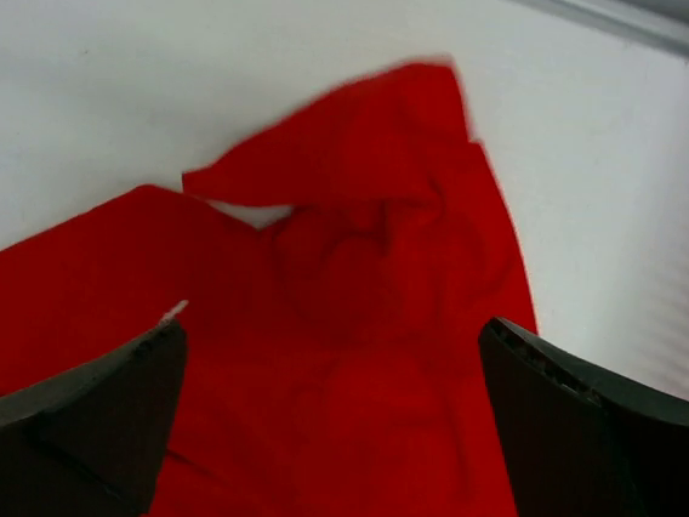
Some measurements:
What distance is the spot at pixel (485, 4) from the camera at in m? It's roughly 0.263 metres from the lens.
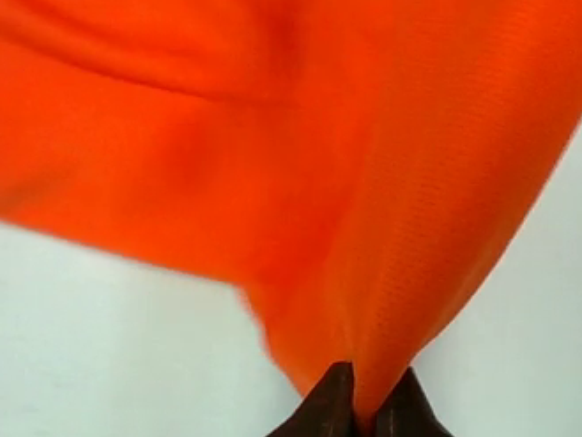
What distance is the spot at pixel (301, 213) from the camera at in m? It's roughly 0.295 metres from the lens.
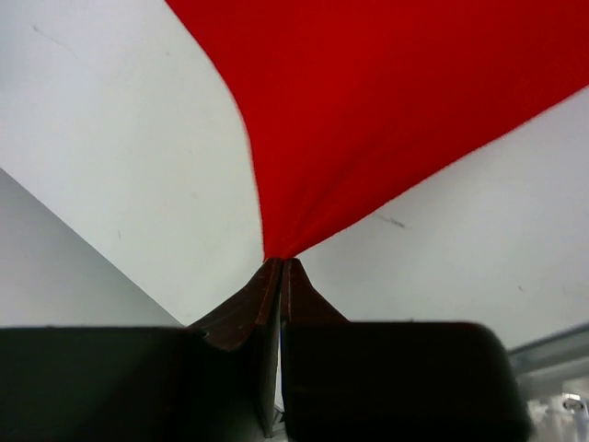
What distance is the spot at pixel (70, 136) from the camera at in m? It's roughly 0.292 metres from the lens.
